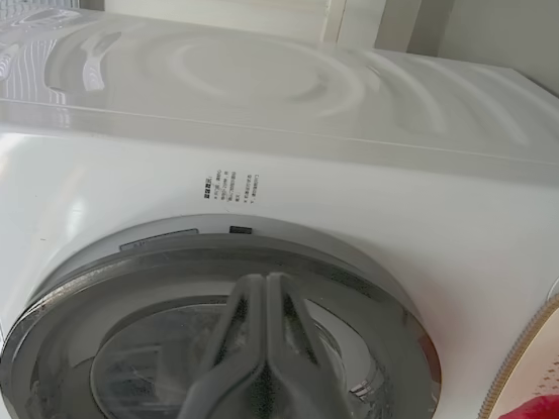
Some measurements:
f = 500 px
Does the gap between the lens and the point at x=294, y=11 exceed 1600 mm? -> no
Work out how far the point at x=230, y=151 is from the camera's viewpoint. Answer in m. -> 0.437 m
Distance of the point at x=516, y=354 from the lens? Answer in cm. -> 52.6 cm
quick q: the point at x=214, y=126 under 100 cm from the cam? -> yes
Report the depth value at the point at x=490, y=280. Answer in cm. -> 48.7 cm
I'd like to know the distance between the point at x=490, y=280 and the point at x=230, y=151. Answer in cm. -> 27.8 cm
